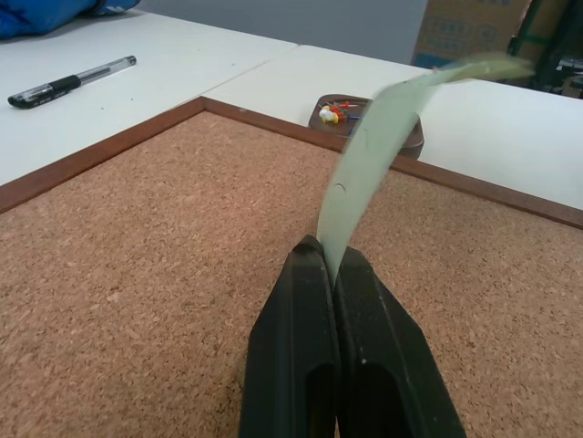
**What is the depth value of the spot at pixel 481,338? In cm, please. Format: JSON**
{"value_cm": 13.2}

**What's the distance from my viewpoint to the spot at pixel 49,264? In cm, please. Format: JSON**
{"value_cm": 14.0}

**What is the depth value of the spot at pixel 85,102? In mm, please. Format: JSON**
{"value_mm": 292}

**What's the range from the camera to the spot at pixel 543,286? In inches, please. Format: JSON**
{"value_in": 6.1}

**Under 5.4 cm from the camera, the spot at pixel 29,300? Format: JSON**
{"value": false}

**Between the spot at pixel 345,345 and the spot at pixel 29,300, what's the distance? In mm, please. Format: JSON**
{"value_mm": 121}

